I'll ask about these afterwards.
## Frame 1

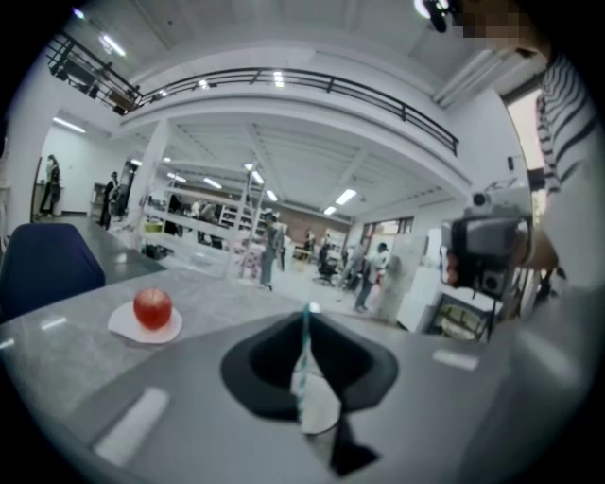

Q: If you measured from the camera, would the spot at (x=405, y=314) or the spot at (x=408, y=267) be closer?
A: spot at (x=405, y=314)
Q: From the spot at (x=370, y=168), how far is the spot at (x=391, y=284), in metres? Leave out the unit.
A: 2.44
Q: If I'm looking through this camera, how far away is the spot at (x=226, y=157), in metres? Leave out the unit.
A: 3.32
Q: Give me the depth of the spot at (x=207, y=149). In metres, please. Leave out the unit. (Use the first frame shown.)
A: 2.99
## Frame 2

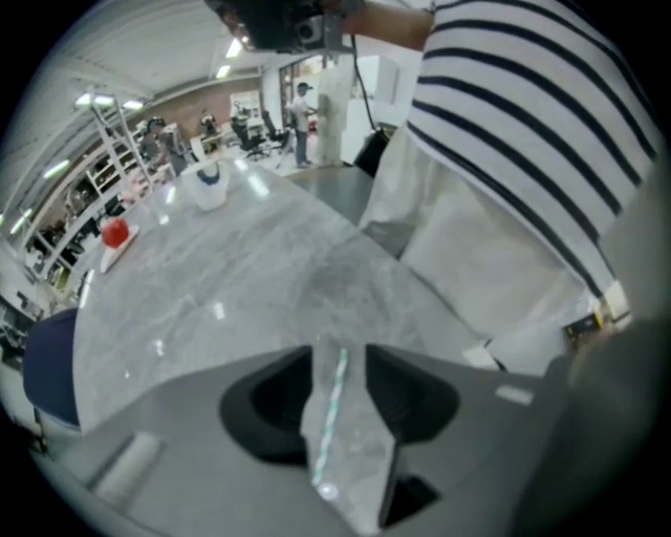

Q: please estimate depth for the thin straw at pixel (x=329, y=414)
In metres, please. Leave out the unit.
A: 0.12
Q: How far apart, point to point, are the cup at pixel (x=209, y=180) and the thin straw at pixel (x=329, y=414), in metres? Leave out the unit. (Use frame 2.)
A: 0.42
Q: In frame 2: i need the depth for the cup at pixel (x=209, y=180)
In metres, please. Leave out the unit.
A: 0.24
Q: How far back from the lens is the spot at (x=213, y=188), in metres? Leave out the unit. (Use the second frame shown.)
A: 0.25
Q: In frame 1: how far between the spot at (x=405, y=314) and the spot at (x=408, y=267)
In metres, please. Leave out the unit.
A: 0.86
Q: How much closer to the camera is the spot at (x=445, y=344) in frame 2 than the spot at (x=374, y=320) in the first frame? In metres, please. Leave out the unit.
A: 2.12
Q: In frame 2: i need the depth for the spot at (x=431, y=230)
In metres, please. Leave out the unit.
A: 0.20
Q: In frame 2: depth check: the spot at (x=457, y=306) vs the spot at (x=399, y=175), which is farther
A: spot at (x=399, y=175)
